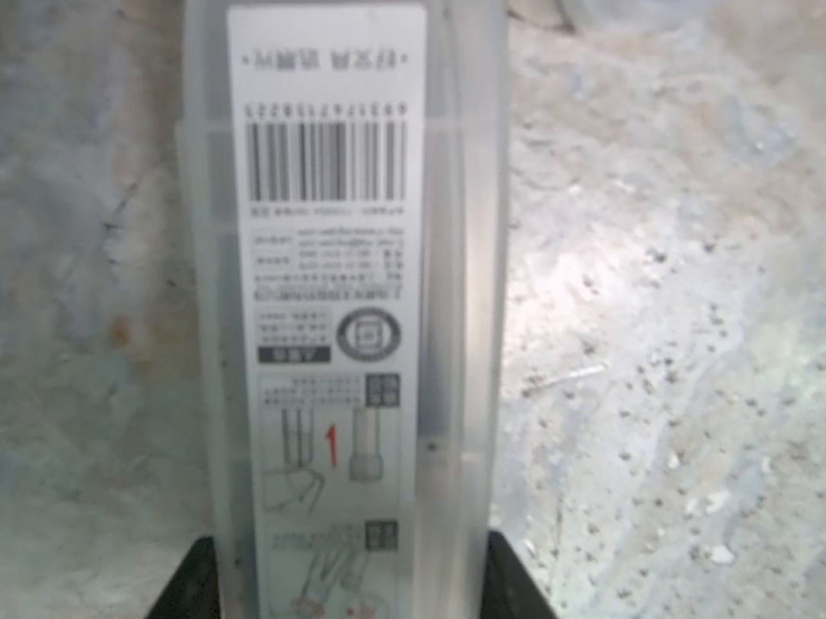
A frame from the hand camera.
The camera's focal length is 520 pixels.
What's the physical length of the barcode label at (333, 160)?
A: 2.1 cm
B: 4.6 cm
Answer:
A
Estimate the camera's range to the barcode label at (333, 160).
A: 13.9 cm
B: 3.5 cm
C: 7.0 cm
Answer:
C
